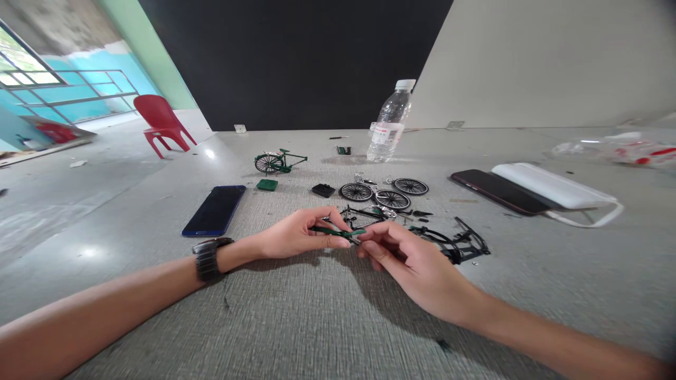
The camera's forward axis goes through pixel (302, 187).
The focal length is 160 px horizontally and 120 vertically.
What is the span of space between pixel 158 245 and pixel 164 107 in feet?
7.97

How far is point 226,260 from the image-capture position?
0.20 meters

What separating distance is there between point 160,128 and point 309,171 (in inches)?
95.13

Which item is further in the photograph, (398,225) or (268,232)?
(268,232)

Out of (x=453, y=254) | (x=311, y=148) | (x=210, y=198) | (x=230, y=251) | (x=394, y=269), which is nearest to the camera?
(x=394, y=269)

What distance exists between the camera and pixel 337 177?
1.296 ft

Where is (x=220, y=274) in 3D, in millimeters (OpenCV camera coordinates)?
(-97, 138, 195)

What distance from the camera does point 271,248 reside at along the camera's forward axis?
199 millimetres

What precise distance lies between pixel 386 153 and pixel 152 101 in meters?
2.54

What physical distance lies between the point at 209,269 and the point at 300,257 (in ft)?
0.38

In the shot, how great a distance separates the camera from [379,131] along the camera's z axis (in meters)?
0.39

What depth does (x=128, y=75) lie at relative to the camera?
3354mm

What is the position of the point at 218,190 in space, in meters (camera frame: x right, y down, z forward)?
(-0.186, 0.009, 0.367)

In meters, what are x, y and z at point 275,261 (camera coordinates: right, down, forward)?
(-0.037, 0.142, 0.234)

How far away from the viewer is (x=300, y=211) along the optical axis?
0.699ft

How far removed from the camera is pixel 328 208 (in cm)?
21.6

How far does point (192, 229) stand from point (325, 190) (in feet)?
0.85

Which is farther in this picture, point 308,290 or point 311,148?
point 311,148

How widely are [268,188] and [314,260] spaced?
0.21 m

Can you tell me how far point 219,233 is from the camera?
0.914 ft

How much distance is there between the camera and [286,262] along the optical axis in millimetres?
234

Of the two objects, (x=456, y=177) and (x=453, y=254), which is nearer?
(x=453, y=254)

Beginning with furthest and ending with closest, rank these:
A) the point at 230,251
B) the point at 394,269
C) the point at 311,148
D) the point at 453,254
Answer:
1. the point at 311,148
2. the point at 453,254
3. the point at 230,251
4. the point at 394,269
